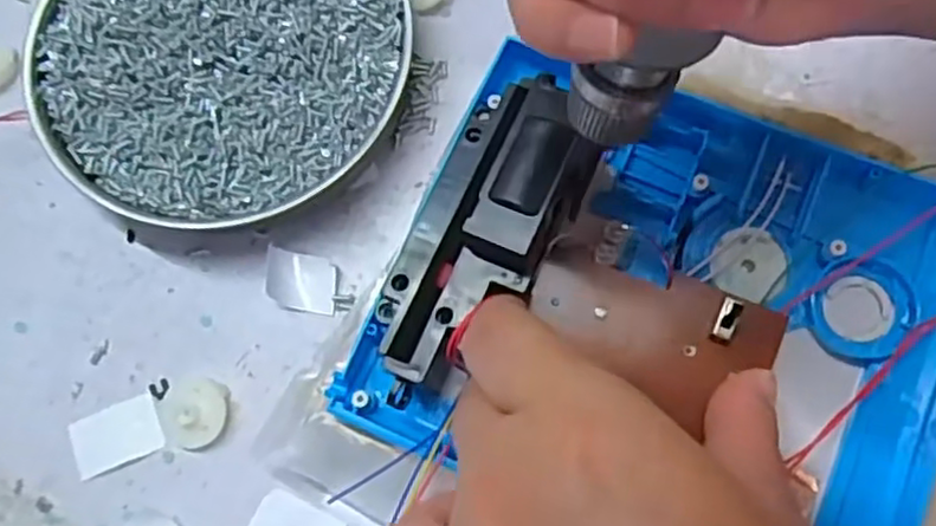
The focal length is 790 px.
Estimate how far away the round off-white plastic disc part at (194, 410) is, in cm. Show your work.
Edge pixels: (194, 377), (194, 452)
Actual span: about 2.5 cm
Span in pixels = 452 - 377 = 75 px
Distance = focal length * actual span / span in pixels = 790 * 2.5 / 75 = 26.3 cm
